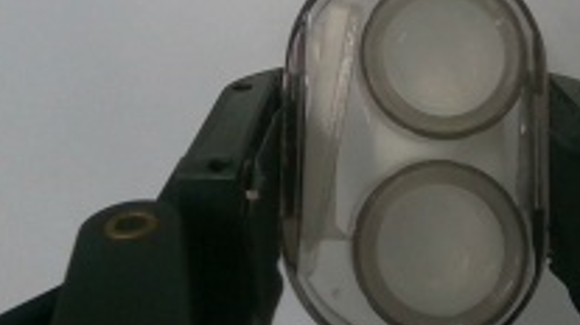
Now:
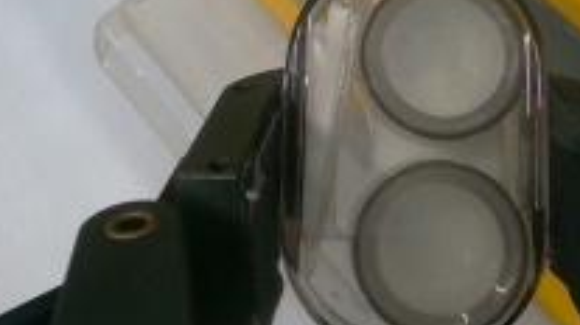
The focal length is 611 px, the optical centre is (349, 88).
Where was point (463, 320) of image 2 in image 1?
moved
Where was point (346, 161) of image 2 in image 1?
moved
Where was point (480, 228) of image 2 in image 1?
moved
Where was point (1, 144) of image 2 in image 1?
out of view
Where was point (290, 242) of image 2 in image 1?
on the gripper
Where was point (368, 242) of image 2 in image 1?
moved
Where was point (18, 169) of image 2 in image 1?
out of view
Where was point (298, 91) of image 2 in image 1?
on the gripper
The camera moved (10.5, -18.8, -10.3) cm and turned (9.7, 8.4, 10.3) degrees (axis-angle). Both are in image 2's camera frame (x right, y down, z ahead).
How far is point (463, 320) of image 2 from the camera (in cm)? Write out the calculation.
In image 1: it moved, so can't triangulate
Depth by eye ≈ 7.8 cm
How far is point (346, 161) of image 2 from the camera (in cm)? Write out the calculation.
In image 1: it moved, so can't triangulate
Depth by eye ≈ 8.4 cm
